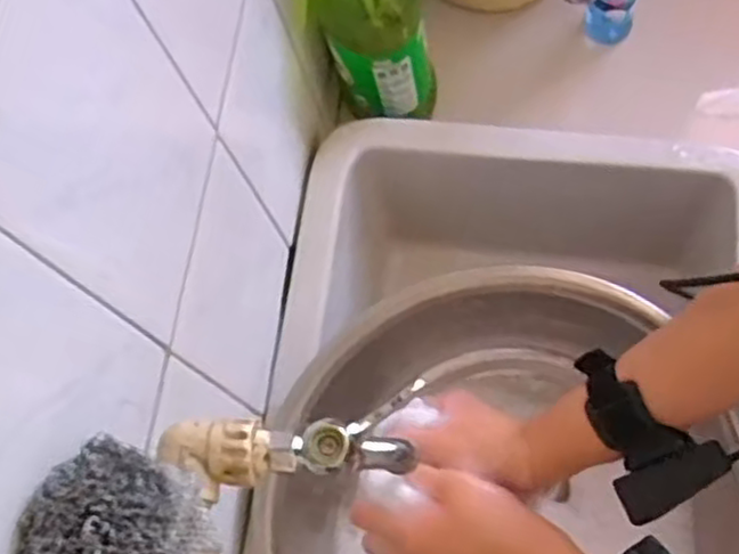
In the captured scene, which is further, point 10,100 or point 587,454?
point 587,454

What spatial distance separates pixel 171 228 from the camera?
1.613 feet

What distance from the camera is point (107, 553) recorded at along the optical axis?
344 mm

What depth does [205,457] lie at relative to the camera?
1.360ft

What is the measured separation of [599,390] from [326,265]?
15.45 inches

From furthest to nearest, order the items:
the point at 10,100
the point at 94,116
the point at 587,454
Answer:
the point at 587,454 > the point at 94,116 > the point at 10,100

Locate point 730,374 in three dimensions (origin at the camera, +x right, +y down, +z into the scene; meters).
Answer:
(0.201, 0.054, 0.405)

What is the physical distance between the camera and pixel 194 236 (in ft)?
1.75

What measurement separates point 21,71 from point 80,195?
5.8 centimetres

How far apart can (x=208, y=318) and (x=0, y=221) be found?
8.48 inches

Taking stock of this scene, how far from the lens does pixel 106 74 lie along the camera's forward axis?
1.377 ft

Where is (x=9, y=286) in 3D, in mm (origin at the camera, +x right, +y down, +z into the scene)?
(-145, 6, 353)

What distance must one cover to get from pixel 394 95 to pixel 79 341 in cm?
41.9

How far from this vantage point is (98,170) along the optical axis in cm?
40.7

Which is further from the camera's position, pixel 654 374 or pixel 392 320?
pixel 392 320

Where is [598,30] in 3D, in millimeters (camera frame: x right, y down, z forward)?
(236, -253, 796)

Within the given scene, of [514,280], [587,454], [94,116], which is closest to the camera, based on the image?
[94,116]

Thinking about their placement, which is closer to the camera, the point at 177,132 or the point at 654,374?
the point at 654,374

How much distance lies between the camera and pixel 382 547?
1.613ft

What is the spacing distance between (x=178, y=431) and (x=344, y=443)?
0.09 metres

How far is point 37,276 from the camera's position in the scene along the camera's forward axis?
0.37 meters

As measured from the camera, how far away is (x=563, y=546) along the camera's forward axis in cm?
44.1

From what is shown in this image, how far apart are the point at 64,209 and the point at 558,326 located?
39.0 centimetres
